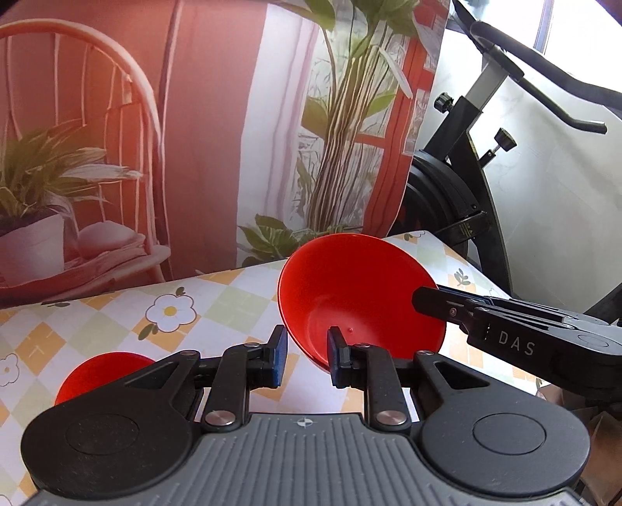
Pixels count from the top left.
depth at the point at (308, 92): 372mm
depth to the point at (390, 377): 79mm
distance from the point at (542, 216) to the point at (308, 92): 805mm
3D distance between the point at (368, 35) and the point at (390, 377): 471mm
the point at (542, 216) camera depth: 676mm
